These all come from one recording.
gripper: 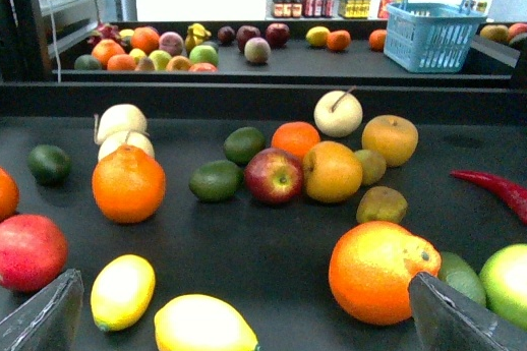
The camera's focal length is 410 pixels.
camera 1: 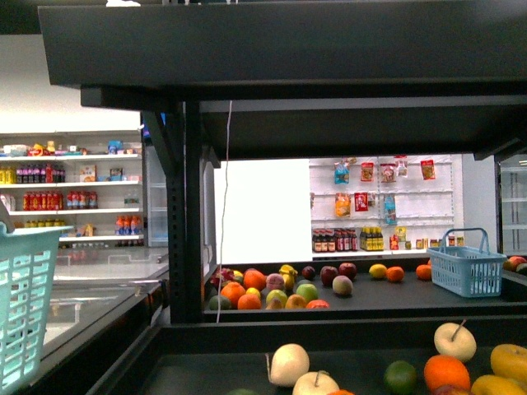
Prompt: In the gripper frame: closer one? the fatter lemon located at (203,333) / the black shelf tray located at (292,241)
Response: the fatter lemon

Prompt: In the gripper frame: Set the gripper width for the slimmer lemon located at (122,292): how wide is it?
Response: 6.4 cm

